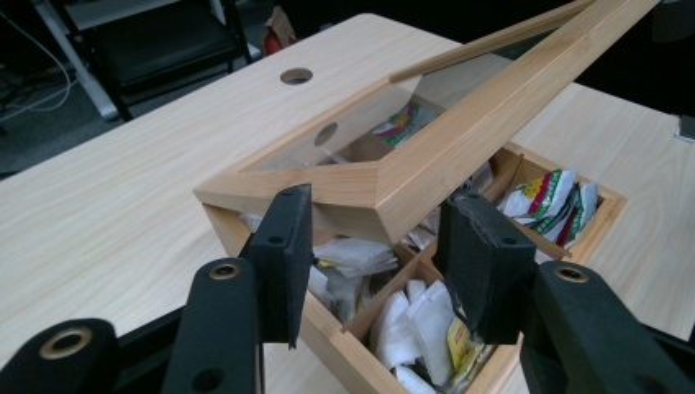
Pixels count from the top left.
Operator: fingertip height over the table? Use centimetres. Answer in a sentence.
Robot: The tips are 18.8 centimeters up.
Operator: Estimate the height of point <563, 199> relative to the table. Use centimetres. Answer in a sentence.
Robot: Its height is 7.8 centimeters.
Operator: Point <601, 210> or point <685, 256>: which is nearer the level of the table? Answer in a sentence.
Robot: Point <685, 256> is lower.
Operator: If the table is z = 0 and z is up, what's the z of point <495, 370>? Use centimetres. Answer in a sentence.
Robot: Its height is 7.3 centimeters.
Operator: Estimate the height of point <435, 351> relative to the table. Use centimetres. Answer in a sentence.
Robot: It's 6.4 centimeters up.
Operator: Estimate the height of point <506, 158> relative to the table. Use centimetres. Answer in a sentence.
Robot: Its height is 6.6 centimeters.
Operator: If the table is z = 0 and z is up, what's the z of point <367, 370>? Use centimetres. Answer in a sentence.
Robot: Its height is 7.4 centimeters.
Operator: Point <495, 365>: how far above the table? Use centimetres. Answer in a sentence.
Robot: It's 7.3 centimeters up.
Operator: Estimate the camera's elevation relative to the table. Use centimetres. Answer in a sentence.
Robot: It's 27.8 centimeters up.
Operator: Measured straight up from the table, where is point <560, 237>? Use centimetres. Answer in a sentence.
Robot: Its height is 6.3 centimeters.
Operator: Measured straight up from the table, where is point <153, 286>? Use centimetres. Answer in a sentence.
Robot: Its height is 0.0 centimeters.
